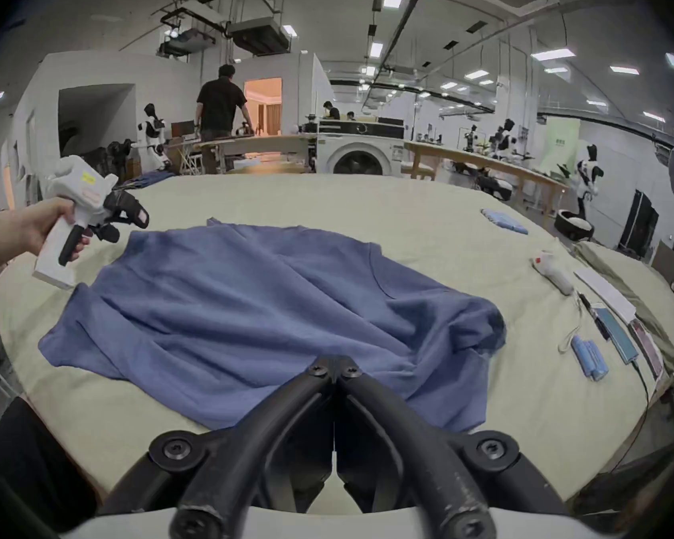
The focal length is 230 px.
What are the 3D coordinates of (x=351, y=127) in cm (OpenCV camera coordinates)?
(9.5, -90.7, 126.0)

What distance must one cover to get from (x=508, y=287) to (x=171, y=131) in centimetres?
607.4

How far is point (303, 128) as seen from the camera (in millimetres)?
2453

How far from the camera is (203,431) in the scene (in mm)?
127

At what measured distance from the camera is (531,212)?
9.976 feet

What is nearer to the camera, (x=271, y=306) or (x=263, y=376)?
(x=263, y=376)

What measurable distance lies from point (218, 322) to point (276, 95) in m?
6.965

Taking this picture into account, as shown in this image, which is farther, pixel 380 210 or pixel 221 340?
pixel 380 210

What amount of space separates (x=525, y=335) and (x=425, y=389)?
0.175 metres

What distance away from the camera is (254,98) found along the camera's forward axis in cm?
496.1

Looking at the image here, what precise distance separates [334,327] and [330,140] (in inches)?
55.72

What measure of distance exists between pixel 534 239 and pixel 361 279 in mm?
603

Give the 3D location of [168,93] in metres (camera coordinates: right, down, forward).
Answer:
(-3.854, -3.953, 3.132)

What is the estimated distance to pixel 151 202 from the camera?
0.598 metres

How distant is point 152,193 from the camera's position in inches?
27.37

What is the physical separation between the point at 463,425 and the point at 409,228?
15.83 inches

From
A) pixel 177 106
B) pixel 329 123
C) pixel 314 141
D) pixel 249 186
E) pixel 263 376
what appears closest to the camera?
pixel 263 376

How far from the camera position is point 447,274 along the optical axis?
0.329 metres

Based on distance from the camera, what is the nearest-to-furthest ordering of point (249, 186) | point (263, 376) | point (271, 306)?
point (263, 376), point (271, 306), point (249, 186)

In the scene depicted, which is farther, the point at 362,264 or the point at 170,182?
the point at 170,182

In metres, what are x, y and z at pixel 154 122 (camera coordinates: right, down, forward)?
(-2.871, -2.255, 2.254)

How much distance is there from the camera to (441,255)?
378 mm

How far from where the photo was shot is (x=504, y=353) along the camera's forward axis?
0.202 m
